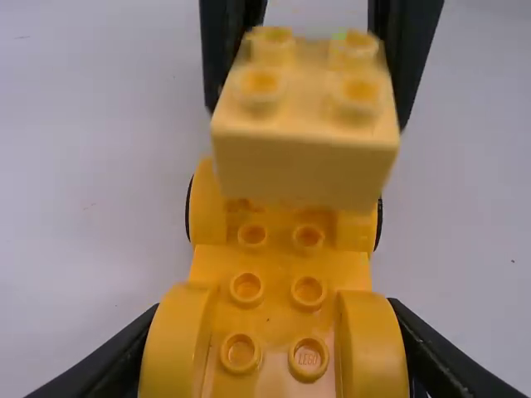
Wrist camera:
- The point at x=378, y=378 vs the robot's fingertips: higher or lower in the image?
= lower
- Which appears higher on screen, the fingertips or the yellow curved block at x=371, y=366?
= the fingertips
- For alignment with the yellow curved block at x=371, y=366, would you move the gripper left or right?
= right
